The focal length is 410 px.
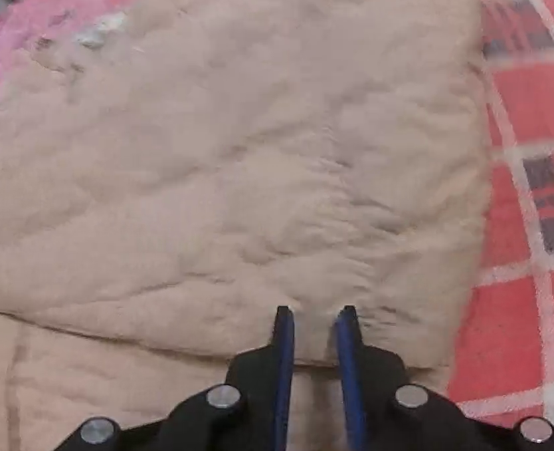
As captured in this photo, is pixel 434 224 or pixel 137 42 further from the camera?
pixel 137 42

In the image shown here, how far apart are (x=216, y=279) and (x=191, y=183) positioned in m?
0.046

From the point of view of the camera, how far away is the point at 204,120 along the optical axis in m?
0.180

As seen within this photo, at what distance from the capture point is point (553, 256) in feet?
0.403

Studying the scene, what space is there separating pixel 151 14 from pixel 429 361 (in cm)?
29.4

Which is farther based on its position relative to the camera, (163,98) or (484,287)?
(163,98)

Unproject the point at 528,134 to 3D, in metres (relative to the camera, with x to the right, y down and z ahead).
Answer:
(0.102, -0.038, 0.140)

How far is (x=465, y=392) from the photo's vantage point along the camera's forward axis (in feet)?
0.403

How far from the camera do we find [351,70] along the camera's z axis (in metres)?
0.153

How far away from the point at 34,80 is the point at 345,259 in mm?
358

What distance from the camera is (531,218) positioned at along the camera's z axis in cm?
13.0

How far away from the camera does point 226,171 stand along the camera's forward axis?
0.535ft

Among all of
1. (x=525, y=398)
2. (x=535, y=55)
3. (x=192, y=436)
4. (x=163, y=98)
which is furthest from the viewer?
(x=163, y=98)

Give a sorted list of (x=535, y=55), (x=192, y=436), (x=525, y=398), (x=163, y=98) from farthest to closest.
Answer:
1. (x=163, y=98)
2. (x=535, y=55)
3. (x=525, y=398)
4. (x=192, y=436)

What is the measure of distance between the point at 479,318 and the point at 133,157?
0.172m

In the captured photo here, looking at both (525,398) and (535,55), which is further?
(535,55)

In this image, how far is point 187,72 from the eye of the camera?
0.722 feet

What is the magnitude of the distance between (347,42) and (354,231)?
3.38 inches

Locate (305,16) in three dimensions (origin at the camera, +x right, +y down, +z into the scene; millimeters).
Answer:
(13, -102, 178)

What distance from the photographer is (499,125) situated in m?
0.146

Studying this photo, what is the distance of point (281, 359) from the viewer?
90mm

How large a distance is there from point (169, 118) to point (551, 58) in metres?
0.198

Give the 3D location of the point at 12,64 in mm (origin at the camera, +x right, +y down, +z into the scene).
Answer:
(-335, -197, 398)
